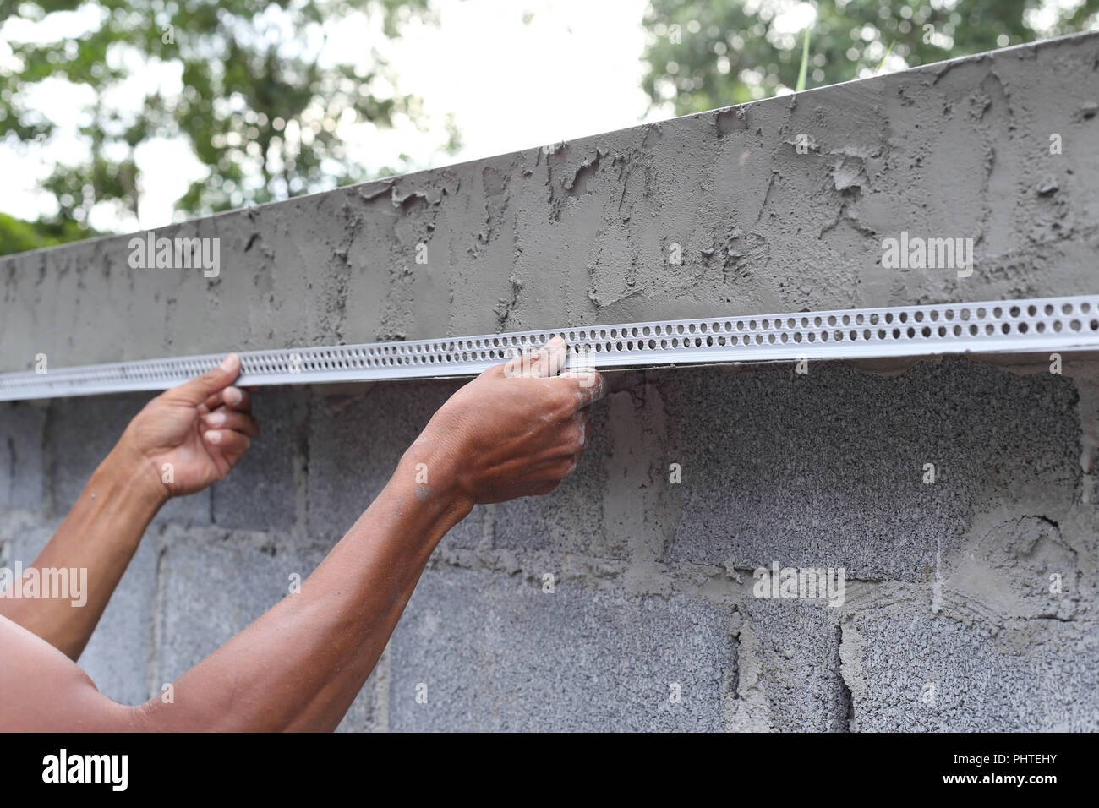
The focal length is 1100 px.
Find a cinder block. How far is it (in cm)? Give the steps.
Position in the image: (861, 463)
Endpoints: (684, 476), (1076, 443)
Span in the image = sqrt((1076 - 684)^2 + (476 - 443)^2) = 393 px
Real span: about 34.0 cm
Depth = focal length * real span / span in the image = 1100 * 34.0 / 393 = 95.2 cm
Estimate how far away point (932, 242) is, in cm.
81.0
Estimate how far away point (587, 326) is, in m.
0.963
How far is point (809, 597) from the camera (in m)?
0.975
